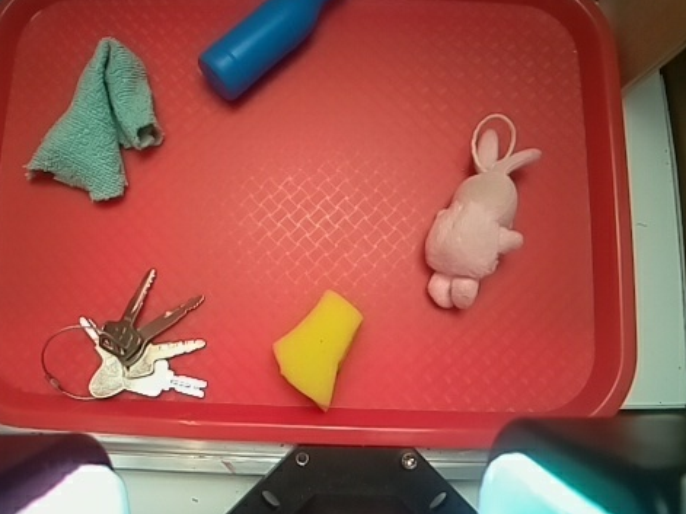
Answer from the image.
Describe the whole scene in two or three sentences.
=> A red tray with a textured surface holds several separate objects, seen from above. There is a teal cloth, part of a blue bottle-like object, a pink rabbit toy with a loop, a bunch of keys and a yellow wedge-shaped piece. Parts of a gripper are visible along the bottom edge.
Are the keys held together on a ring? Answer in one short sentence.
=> Yes, the keys are on a metal ring.
Find out if the spot at (153, 395) is farther than 5 inches from the camera
Write 1 for yes and 0 for no.
=> 1
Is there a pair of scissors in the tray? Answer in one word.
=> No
